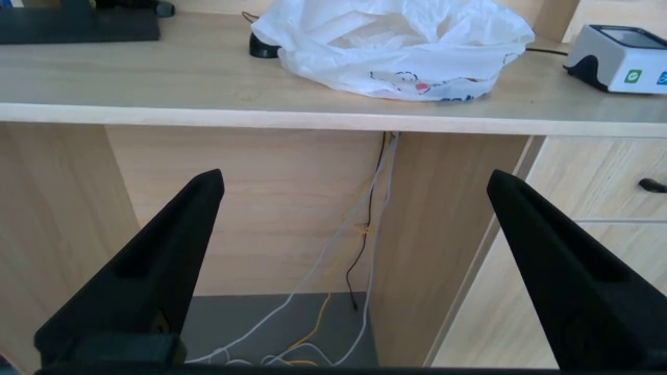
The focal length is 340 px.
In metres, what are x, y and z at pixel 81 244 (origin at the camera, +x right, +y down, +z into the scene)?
(-0.560, 0.111, 0.760)

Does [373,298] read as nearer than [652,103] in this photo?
No

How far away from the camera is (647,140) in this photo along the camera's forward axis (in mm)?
413

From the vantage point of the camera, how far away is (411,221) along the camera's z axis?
2.607ft

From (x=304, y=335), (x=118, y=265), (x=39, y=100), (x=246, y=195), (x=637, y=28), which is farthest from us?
(x=304, y=335)

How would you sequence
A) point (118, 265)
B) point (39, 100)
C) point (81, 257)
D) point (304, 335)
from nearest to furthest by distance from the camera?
point (118, 265) → point (39, 100) → point (81, 257) → point (304, 335)

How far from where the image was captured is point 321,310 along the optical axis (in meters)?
1.207

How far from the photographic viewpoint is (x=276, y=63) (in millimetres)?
480

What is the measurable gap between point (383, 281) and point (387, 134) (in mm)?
452

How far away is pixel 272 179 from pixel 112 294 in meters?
0.890

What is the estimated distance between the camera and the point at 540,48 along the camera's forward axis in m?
0.644

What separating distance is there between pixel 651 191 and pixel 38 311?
1.038 meters

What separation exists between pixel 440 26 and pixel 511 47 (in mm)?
98

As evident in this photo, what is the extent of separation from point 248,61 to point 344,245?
2.455ft

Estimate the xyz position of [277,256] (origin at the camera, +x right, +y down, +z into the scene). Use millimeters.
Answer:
(-181, 210, 1151)

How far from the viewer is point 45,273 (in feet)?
2.185

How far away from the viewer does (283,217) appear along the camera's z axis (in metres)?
1.043

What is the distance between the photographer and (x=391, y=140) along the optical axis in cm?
87.1

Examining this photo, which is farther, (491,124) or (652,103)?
(652,103)

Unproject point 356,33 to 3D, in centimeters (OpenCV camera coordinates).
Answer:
(3.8, -24.2, 51.0)

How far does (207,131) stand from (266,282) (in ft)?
2.013

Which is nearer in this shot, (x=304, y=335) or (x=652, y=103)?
(x=652, y=103)

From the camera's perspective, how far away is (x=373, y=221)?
1.050 meters
